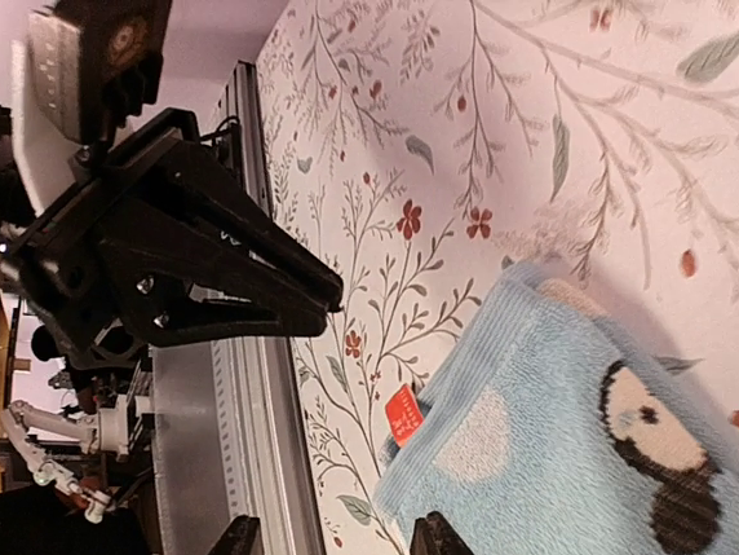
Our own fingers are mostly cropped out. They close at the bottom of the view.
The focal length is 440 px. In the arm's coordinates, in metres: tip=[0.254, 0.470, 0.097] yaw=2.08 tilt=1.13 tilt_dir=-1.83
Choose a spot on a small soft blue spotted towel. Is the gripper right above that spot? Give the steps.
Small soft blue spotted towel: pixel (560, 449)
Where the gripper would land: (526, 482)
Gap right in the picture ≈ 0.015 m
Gap up in the picture ≈ 0.012 m
Picture right, in the arm's axes = (cos(yaw), sin(yaw)) = (cos(2.08), sin(2.08)) = (-0.487, 0.873)
Picture up, in the arm's axes = (-sin(yaw), cos(yaw)) = (-0.873, -0.487)
Move = gap right × picture right + gap up × picture up = 0.015 × (-0.487, 0.873) + 0.012 × (-0.873, -0.487) = (-0.018, 0.007) m
Target = tip + move = (0.254, 0.470) + (-0.018, 0.007) = (0.236, 0.477) m
Length of the move = √((-0.018)² + 0.007²) = 0.019 m
Lined up (within 0.02 m)? 0.019 < 0.02, so yes
